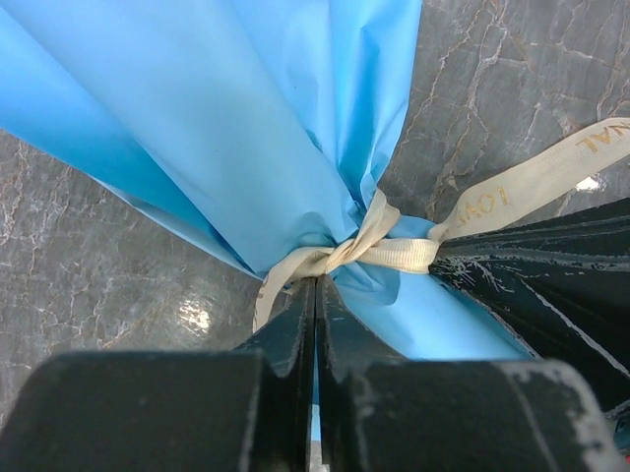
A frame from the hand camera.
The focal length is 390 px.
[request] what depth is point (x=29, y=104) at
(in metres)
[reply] Looks like 0.134 metres.
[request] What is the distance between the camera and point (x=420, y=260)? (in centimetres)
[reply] 14.8 centimetres from the camera.
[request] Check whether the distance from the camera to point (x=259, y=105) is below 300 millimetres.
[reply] Yes
